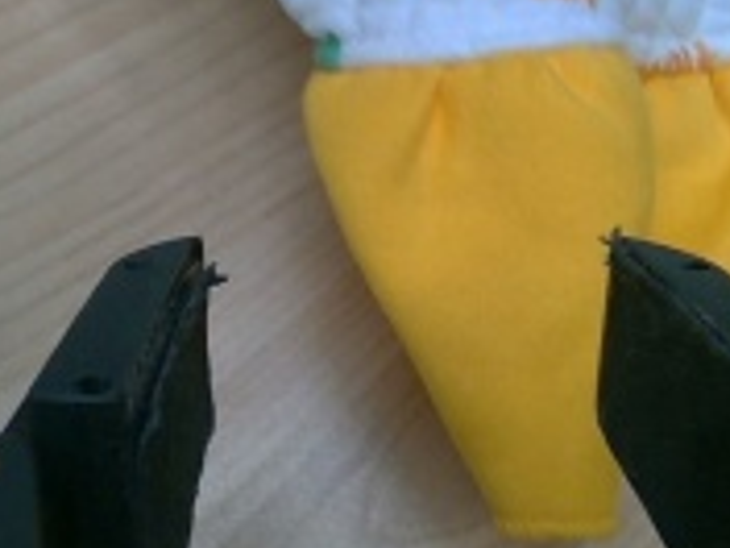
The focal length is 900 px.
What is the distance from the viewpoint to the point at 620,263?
98mm

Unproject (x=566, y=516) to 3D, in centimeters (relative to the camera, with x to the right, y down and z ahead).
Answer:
(2.8, 3.4, 13.0)

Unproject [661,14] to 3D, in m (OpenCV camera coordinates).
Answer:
(0.058, -0.051, 0.179)

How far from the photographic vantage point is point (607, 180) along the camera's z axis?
0.14 meters

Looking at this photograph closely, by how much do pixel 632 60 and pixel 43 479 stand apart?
0.13 metres

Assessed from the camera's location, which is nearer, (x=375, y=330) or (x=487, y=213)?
(x=487, y=213)

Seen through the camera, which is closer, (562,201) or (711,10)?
(562,201)

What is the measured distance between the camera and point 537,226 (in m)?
0.14

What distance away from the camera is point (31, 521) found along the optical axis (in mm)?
61

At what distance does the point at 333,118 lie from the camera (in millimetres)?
143

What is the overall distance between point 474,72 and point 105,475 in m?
0.10

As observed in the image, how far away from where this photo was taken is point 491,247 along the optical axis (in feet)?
0.45

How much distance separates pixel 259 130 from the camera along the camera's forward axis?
17.9cm

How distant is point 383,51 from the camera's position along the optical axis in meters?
0.15

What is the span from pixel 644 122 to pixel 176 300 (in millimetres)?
95

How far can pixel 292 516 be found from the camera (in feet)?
0.47

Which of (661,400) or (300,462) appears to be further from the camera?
(300,462)

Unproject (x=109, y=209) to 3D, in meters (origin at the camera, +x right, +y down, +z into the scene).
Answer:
(-0.048, -0.012, 0.168)

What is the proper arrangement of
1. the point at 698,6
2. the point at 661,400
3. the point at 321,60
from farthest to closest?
1. the point at 698,6
2. the point at 321,60
3. the point at 661,400

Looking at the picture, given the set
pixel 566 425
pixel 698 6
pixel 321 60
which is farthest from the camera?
pixel 698 6

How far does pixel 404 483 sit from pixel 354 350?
25 mm

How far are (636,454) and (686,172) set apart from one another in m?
0.10

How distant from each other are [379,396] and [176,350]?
0.242ft
